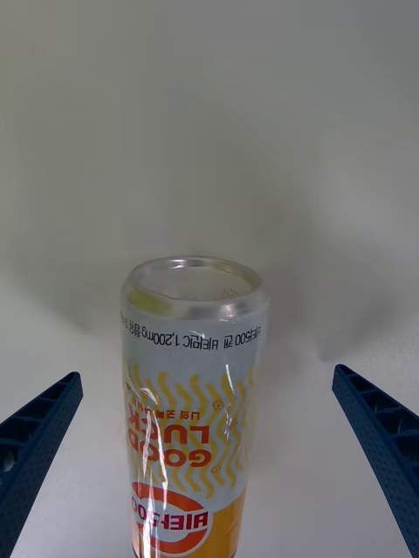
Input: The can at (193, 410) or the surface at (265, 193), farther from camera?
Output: surface at (265, 193)
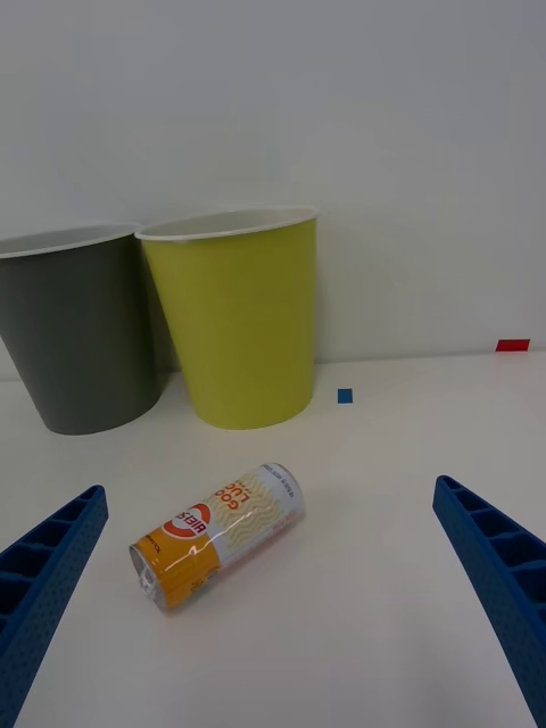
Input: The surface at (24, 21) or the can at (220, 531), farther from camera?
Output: surface at (24, 21)
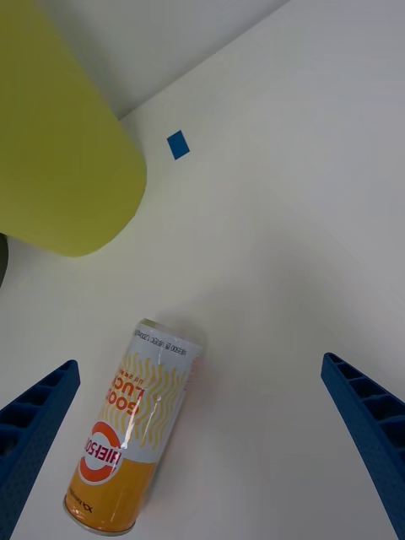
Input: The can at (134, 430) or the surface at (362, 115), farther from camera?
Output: surface at (362, 115)
